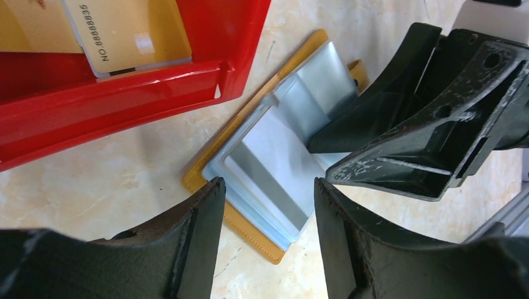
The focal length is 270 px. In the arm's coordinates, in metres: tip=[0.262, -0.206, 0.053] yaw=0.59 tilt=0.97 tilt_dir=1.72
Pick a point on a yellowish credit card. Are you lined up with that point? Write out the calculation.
Yellowish credit card: at (129, 31)
Going straight down, the gripper lands at: (245, 178)
Error right in the picture ≈ -0.068 m
Error up in the picture ≈ 0.079 m
Picture right, in the arm's axes = (cos(yaw), sin(yaw)) = (cos(0.59), sin(0.59)) = (0.831, 0.556)
Picture up, in the arm's axes = (-sin(yaw), cos(yaw)) = (-0.556, 0.831)
Move = error right · picture right + error up · picture up = -0.068 · (0.831, 0.556) + 0.079 · (-0.556, 0.831) = (-0.100, 0.028) m
New position = tip + move = (0.262, -0.206) + (-0.100, 0.028) = (0.162, -0.178) m
Distance to move = √((-0.100)² + 0.028²) = 0.104 m
Lined up (within 0.02 m)? 0.104 ≥ 0.02, so no
